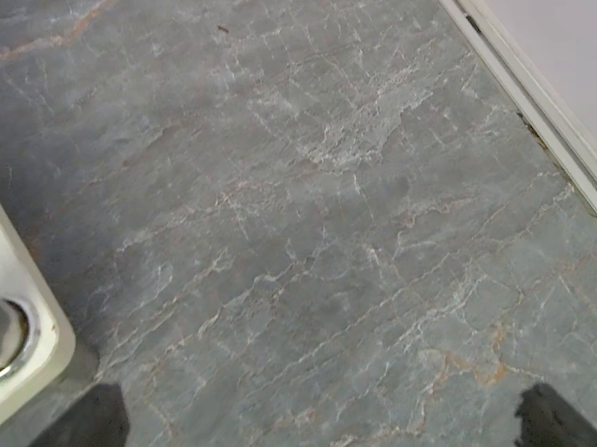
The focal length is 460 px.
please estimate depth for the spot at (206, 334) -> 9.9 inches
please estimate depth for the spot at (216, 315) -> 10.1 inches
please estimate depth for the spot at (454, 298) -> 10.2 inches
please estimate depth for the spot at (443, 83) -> 12.3 inches
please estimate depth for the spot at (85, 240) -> 10.7 inches
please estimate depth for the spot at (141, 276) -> 10.4 inches
